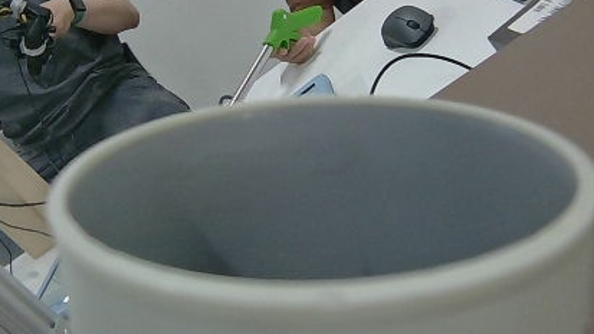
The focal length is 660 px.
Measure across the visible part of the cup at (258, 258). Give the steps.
Physical span: about 7.1 cm
Endpoints: (61, 258), (590, 258)
Span in the image = 590 - 61 = 529 px
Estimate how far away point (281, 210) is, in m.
0.143
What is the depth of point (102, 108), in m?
1.649
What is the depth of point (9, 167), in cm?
136.3
